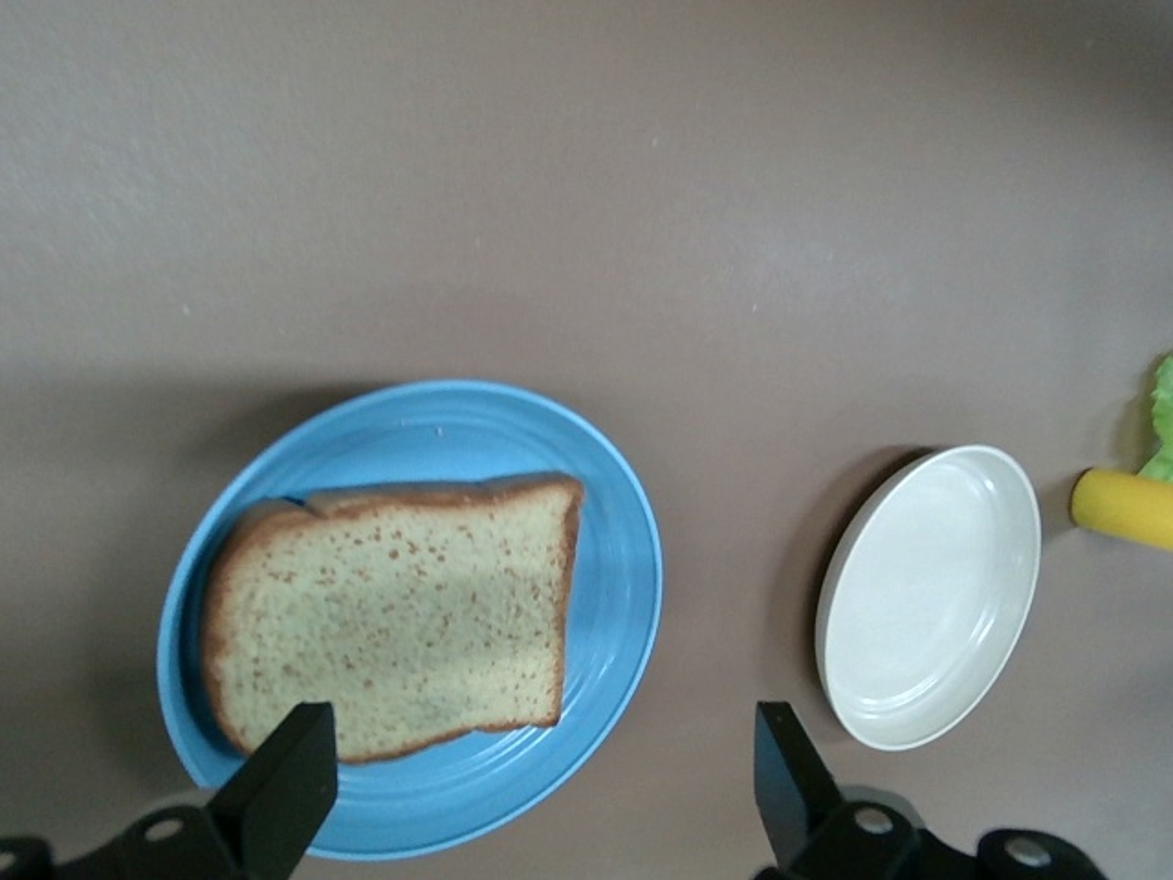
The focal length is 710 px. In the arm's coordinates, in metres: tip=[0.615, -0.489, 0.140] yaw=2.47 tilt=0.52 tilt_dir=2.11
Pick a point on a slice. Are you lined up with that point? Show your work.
Slice: pixel (405, 605)
Going straight down, the gripper lands at: (414, 544)
Error right in the picture: about -0.006 m
Error up in the picture: about -0.024 m
Picture right, in the arm's axes = (cos(yaw), sin(yaw)) = (cos(2.47), sin(2.47)) = (-0.783, 0.622)
Picture up, in the arm's axes = (-sin(yaw), cos(yaw)) = (-0.622, -0.783)
Move = error right * picture right + error up * picture up = -0.006 * (-0.783, 0.622) + (-0.024) * (-0.622, -0.783) = (0.020, 0.015) m
Target = tip + move = (0.615, -0.489) + (0.020, 0.015) = (0.635, -0.474) m
Length of the move = sqrt(0.020^2 + 0.015^2) = 0.025 m
Lined up (within 0.02 m)? 0.025 >= 0.02, so no
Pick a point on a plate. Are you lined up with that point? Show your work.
Plate: pixel (935, 567)
Going straight down, the gripper lands at: (414, 544)
Error right in the picture: about 0.338 m
Error up in the picture: about -0.098 m
Picture right, in the arm's axes = (cos(yaw), sin(yaw)) = (cos(2.47), sin(2.47)) = (-0.783, 0.622)
Picture up, in the arm's axes = (-sin(yaw), cos(yaw)) = (-0.622, -0.783)
Move = error right * picture right + error up * picture up = 0.338 * (-0.783, 0.622) + (-0.098) * (-0.622, -0.783) = (-0.204, 0.287) m
Target = tip + move = (0.615, -0.489) + (-0.204, 0.287) = (0.411, -0.202) m
Length of the move = sqrt((-0.204)^2 + 0.287^2) = 0.352 m
Lined up (within 0.02 m)? 0.352 >= 0.02, so no
